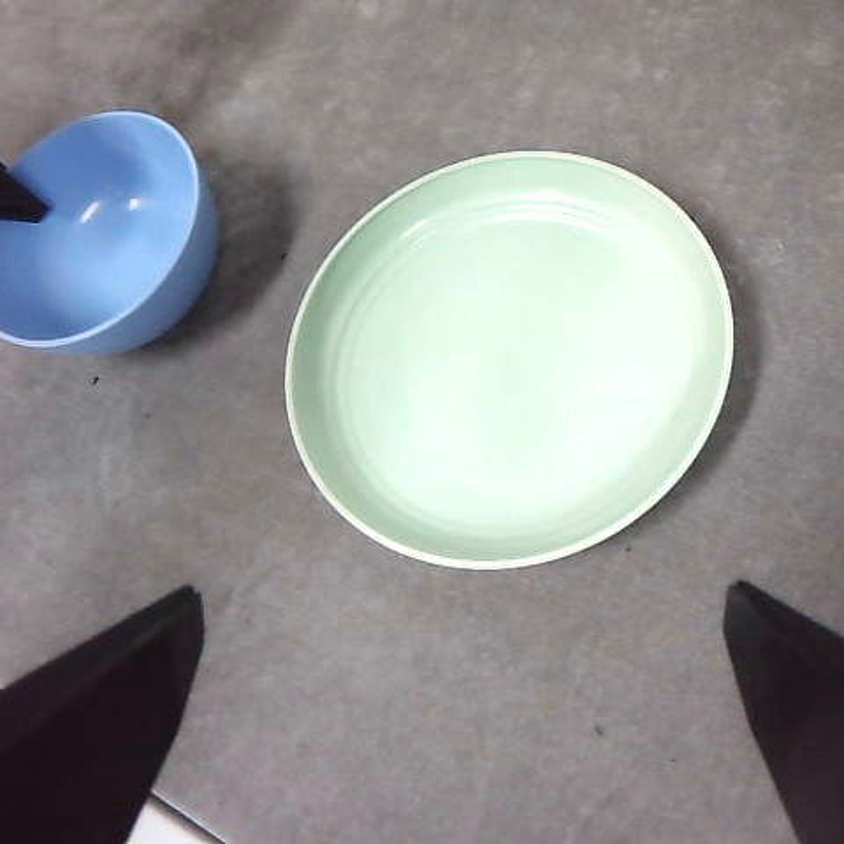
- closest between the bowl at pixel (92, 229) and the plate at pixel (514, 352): the plate
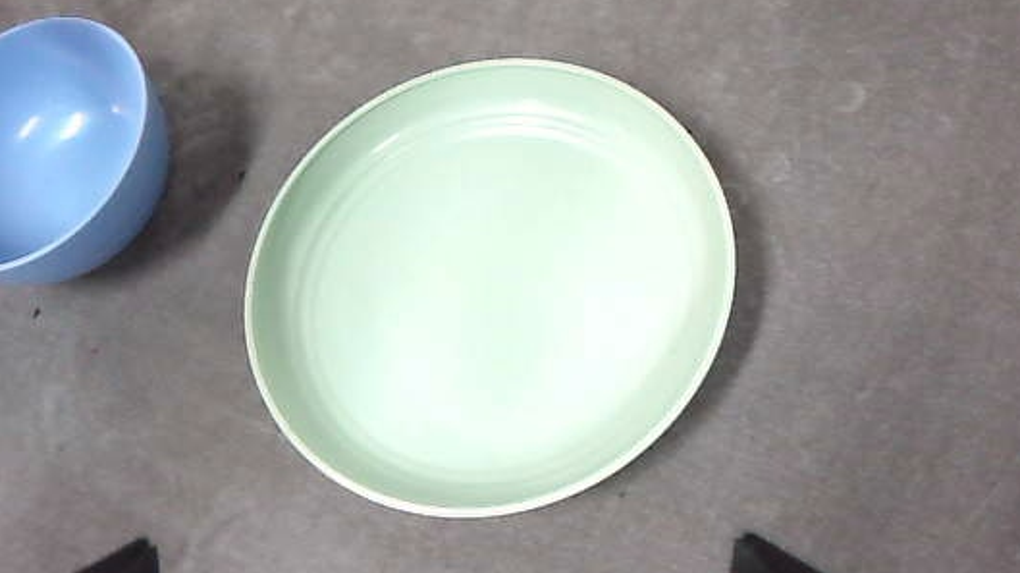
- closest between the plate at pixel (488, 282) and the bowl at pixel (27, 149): the plate
